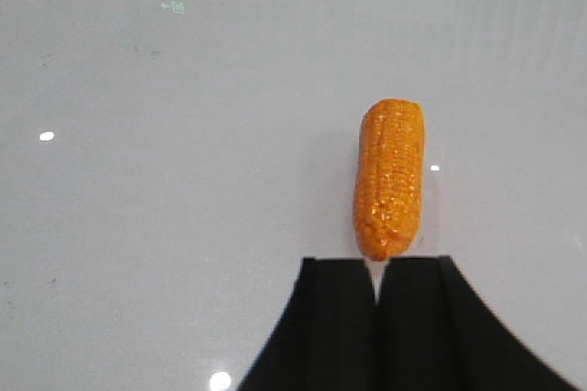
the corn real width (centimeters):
4
